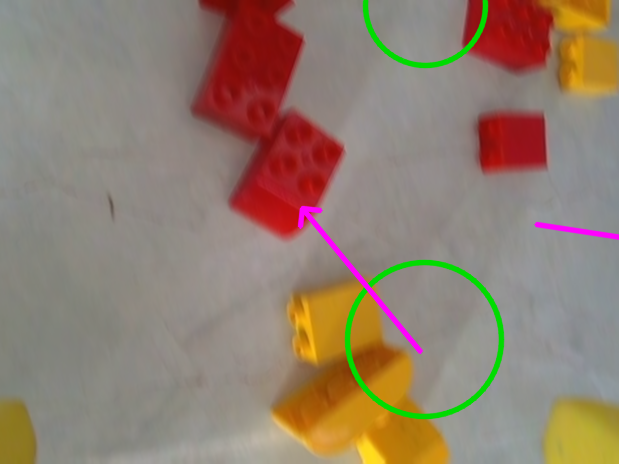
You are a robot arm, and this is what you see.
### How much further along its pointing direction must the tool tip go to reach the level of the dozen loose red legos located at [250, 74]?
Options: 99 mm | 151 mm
151 mm

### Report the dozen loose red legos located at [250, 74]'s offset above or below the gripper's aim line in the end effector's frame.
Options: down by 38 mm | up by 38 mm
up by 38 mm

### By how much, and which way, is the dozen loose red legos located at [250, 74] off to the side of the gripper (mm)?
Left by 14 mm

